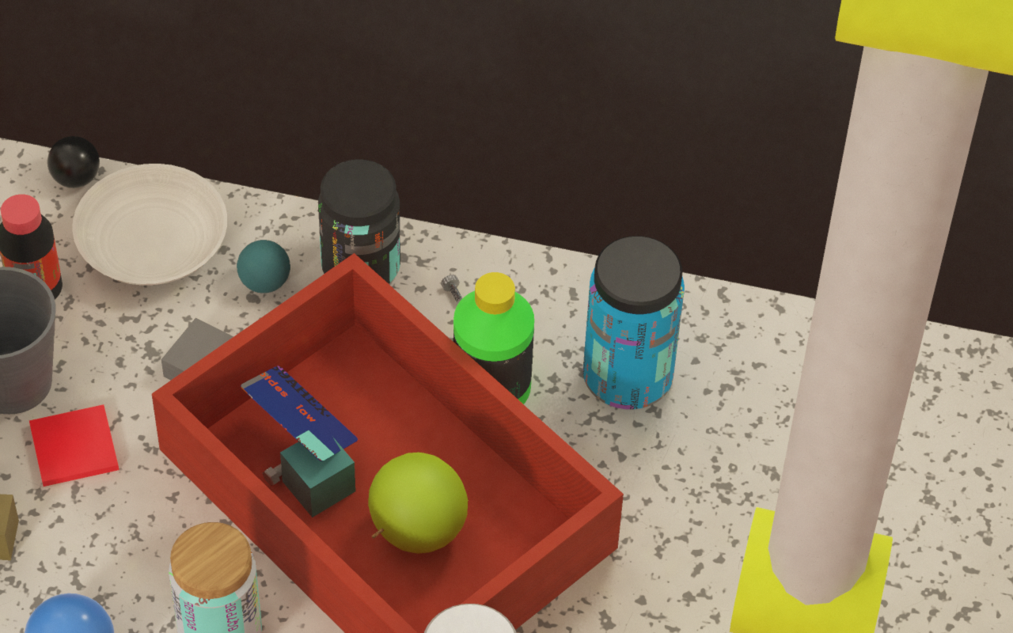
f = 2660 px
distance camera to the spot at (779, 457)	6.8 ft
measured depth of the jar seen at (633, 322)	6.5 ft
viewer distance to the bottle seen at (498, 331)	6.6 ft
